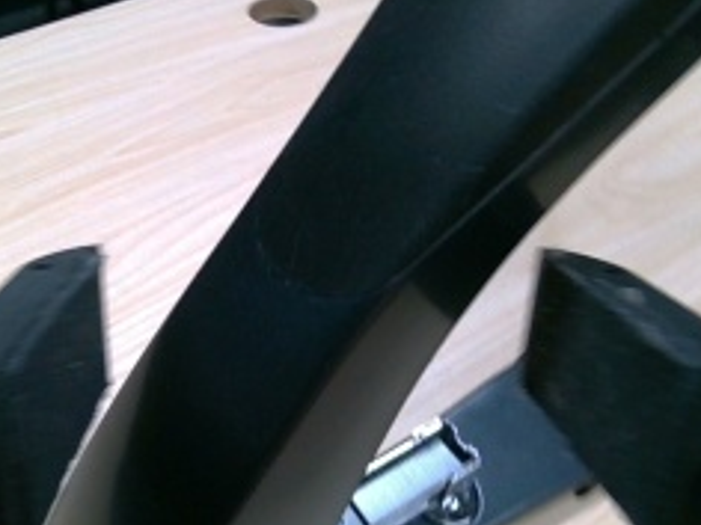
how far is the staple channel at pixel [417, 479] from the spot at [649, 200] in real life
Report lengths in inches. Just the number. 8
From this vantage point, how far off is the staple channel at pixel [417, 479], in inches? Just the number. 8
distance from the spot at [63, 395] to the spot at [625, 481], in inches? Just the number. 3
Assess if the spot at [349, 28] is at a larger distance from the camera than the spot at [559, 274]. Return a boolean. True
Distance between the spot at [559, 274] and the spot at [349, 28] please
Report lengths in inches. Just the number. 15
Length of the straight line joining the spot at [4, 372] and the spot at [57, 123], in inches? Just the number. 14
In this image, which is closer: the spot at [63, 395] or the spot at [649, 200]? spot at [63, 395]
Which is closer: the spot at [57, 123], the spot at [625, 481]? spot at [625, 481]
